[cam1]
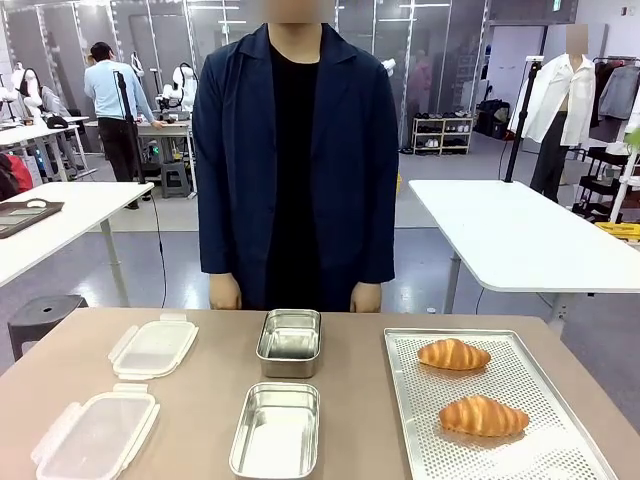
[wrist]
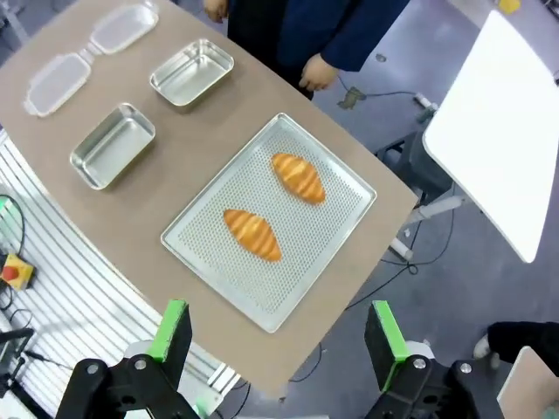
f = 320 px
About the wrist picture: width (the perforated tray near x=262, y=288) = 40.6 centimetres.
